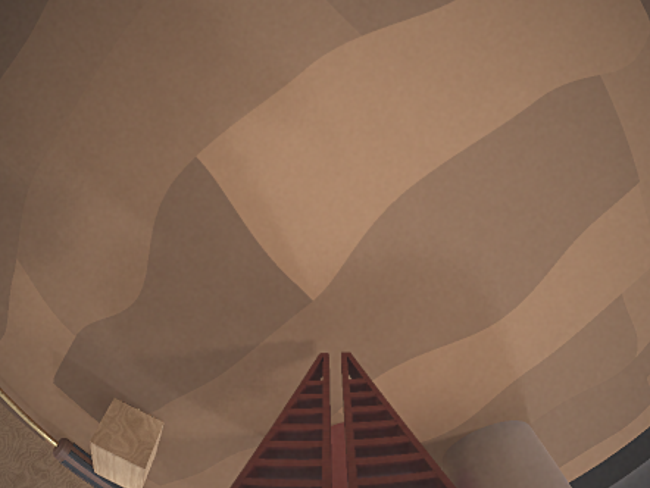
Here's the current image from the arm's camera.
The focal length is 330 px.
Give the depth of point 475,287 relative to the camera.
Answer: 11.8 centimetres
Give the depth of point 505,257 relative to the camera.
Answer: 11.3 centimetres
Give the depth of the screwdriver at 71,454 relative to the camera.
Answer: 17.1 centimetres
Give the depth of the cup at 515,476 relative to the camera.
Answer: 11.5 centimetres
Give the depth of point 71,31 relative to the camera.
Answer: 8.1 centimetres
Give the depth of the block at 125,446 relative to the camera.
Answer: 13.1 centimetres
